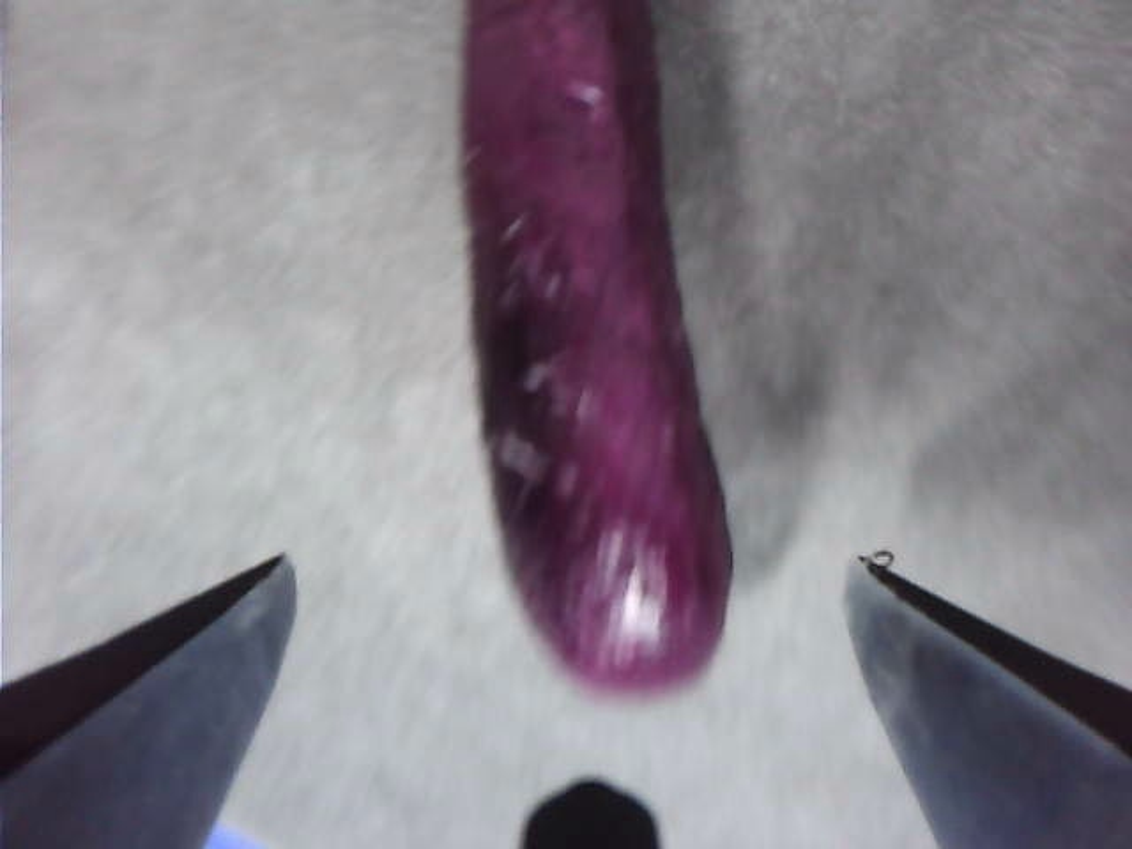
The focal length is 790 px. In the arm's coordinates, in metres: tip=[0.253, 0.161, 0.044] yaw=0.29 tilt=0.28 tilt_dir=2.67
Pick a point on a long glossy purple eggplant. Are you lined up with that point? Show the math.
Long glossy purple eggplant: pixel (604, 467)
Going straight down, the gripper lands at: (579, 576)
Offset right in the image ≈ 0.004 m
Offset up in the image ≈ 0.019 m
Image right, in the arm's axes = (cos(yaw), sin(yaw)) = (cos(0.29), sin(0.29)) = (0.958, 0.286)
Image up, in the arm's axes = (-sin(yaw), cos(yaw)) = (-0.286, 0.958)
Move = offset right * image right + offset up * image up = 0.004 * (0.958, 0.286) + 0.019 * (-0.286, 0.958) = (-0.002, 0.019) m
New position = tip + move = (0.253, 0.161) + (-0.002, 0.019) = (0.251, 0.180) m
Length of the move = sqrt((-0.002)^2 + 0.019^2) = 0.019 m
Lined up (within 0.02 m)? 0.019 < 0.02, so yes
